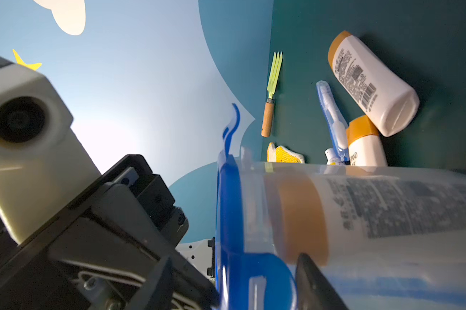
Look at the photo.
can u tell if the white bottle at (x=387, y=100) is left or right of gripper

Right

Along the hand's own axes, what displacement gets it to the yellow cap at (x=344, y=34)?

Right: 0.112m, up: 0.064m, forward: 0.194m

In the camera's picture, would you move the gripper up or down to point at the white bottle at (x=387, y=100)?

Up

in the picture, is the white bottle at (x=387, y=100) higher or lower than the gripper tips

Higher

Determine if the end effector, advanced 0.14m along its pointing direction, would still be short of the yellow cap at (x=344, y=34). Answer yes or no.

Yes

